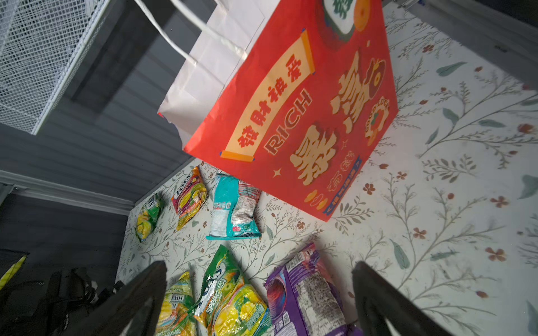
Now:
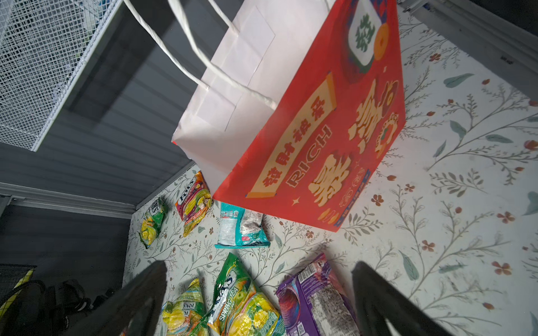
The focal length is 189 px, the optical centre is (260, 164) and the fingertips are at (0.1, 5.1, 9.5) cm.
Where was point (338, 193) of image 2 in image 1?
[325, 174]
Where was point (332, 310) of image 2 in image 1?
[318, 297]
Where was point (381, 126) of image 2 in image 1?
[370, 108]
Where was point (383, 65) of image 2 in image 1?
[366, 38]
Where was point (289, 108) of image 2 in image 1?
[261, 61]
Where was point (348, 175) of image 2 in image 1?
[335, 155]
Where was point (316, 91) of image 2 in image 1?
[290, 48]
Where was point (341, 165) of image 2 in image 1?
[325, 141]
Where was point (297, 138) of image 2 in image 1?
[273, 97]
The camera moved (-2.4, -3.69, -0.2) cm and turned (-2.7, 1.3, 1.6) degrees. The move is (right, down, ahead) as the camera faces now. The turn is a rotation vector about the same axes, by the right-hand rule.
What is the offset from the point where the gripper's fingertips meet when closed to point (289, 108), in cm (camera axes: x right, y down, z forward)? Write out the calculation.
Match in image 1: (261, 61)
Lens distortion: small
With the camera's turn undone = (261, 61) rotated by (2.7, -1.3, -1.6) degrees = (254, 49)
Disparity in y = 49 - 108 = -59 px
Pixels from centre = 49 - 164 = -115 px
Depth = (focal length * move down - pixels from centre * move ahead) / disparity = (189 * (-3.69) - (-115) * (-0.2)) / (-59) = (-697.41 - 23) / (-59) = -720.41 / (-59) = 12.2 cm
Right of the camera ~ 1.9 cm
Down from the camera ~ -3.4 cm
From the fingertips = (right, down, depth) - fingertips = (1.9, -3.4, 12.2) - (0.1, 5.1, 9.5) = (1.8, -8.5, 2.7) cm
Would closing now pinch that exact spot? no
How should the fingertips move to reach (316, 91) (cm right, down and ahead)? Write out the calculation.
Match in image 1: (290, 48)
Lens distortion: small
With the camera's turn undone = (290, 48) rotated by (2.7, -1.3, -1.6) degrees = (283, 35)
Disparity in y = 35 - 91 = -56 px
Pixels from centre = 35 - 164 = -129 px
Depth = (focal length * move down - pixels from centre * move ahead) / disparity = (189 * (-3.69) - (-129) * (-0.2)) / (-56) = (-697.41 - 25.8) / (-56) = -723.21 / (-56) = 12.9 cm
Right of the camera ~ 3.8 cm
Down from the camera ~ -4.7 cm
From the fingertips = (right, down, depth) - fingertips = (3.8, -4.7, 12.9) - (0.1, 5.1, 9.5) = (3.7, -9.8, 3.4) cm
Would closing now pinch that exact spot? no
